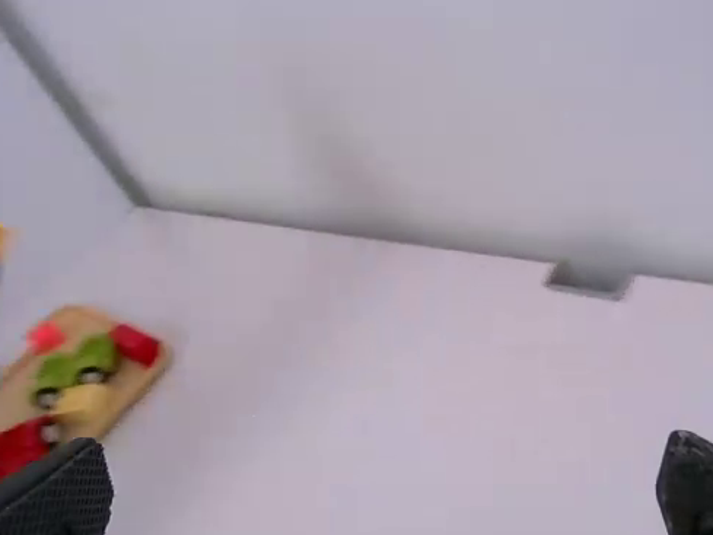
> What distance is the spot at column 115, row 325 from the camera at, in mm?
627
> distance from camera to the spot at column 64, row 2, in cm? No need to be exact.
69
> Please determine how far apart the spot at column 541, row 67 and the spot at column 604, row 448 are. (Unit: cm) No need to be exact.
26
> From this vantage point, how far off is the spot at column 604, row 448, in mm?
356
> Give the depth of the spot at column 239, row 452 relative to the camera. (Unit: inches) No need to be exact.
19
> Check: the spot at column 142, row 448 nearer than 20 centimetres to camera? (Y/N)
N
